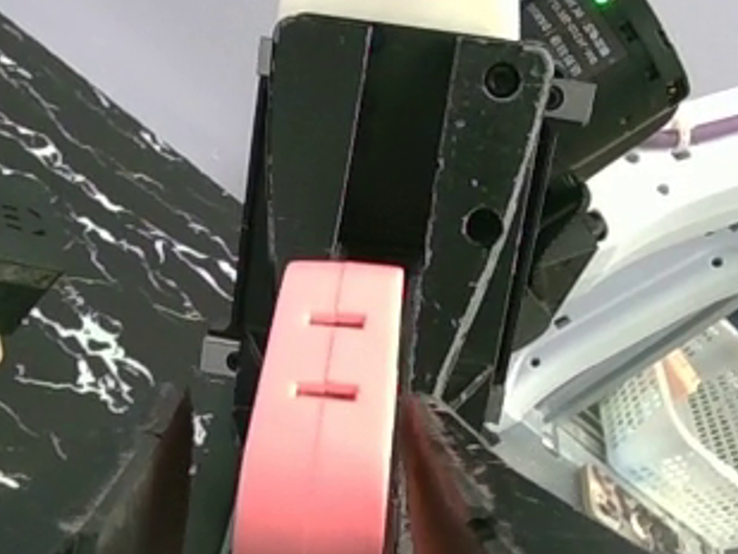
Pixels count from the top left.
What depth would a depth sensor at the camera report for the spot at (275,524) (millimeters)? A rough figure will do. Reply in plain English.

100 millimeters, roughly.

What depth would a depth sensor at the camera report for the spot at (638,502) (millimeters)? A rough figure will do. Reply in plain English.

949 millimeters, roughly.

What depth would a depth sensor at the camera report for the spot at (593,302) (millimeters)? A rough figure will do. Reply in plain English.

517 millimeters, roughly.

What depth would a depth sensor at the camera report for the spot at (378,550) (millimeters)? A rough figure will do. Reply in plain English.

100 millimeters, roughly.

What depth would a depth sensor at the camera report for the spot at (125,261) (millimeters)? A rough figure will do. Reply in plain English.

639 millimeters, roughly.

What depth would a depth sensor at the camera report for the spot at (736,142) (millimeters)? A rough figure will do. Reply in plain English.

412 millimeters, roughly.

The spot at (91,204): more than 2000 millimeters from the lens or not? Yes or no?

no

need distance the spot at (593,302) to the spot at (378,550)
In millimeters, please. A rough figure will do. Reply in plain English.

That's roughly 435 millimeters.

